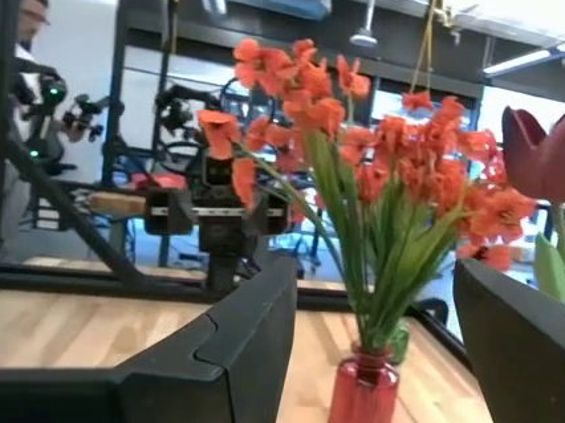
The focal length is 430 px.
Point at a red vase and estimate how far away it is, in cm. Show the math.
Position in the image: (366, 374)
Opposite edges: (333, 395), (393, 406)
Apparent span = sqrt((393 - 333)**2 + (406 - 395)**2) = 61 px
Real span ~ 4.9 cm
Depth = focal length * real span / apparent span = 430 * 4.9 / 61 = 34.5 cm
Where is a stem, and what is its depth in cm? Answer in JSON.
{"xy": [557, 208], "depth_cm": 18.7}
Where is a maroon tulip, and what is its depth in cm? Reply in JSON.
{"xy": [555, 162], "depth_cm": 18.1}
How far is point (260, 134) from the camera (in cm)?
30.0
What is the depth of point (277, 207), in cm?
59.9
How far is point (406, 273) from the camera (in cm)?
32.2
